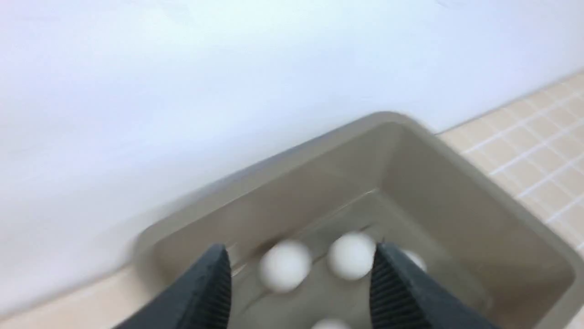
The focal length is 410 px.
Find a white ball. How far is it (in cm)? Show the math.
Position in the image: (286, 261)
Opposite edges: (265, 285), (305, 246)
Size in the image = √((305 − 265)² + (285 − 246)²) = 56 px
Real size ≈ 5.1 cm
Depth = focal length × real size ÷ size in the image = 410 × 5.1 ÷ 56 = 37.3 cm
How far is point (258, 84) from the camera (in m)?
0.26
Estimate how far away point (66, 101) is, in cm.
20.0
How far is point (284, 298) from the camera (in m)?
0.37
